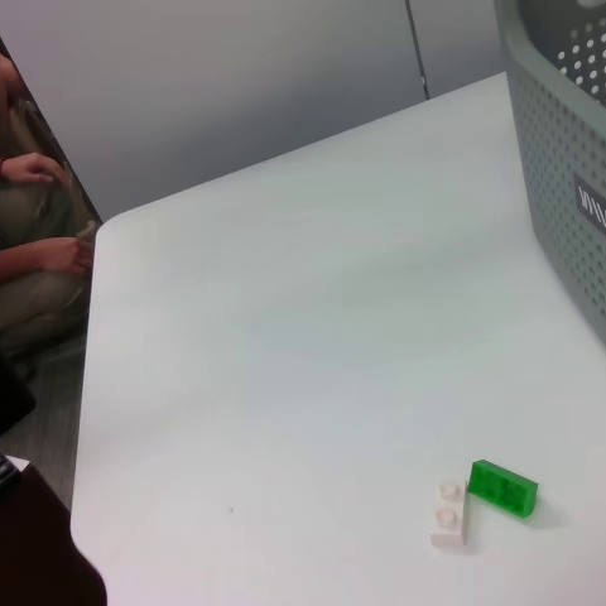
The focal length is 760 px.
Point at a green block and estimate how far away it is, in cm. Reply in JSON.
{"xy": [509, 491], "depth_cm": 36.6}
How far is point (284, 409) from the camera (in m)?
0.463
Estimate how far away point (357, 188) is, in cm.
64.4
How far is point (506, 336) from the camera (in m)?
0.459
